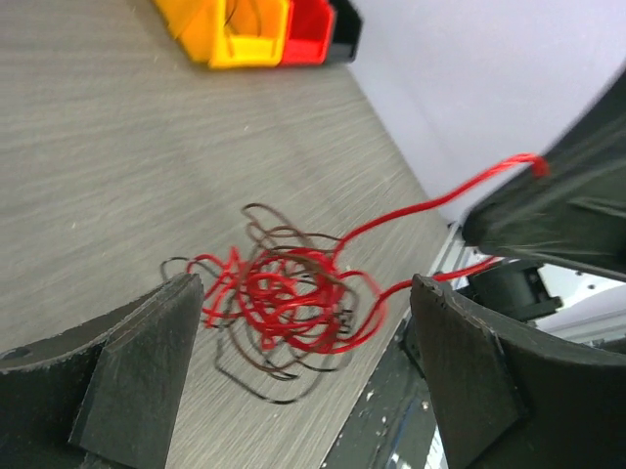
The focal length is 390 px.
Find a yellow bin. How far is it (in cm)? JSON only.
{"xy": [222, 33], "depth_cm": 36.5}
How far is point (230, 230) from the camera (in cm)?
33.9
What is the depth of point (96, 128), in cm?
28.5
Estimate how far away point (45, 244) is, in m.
0.228
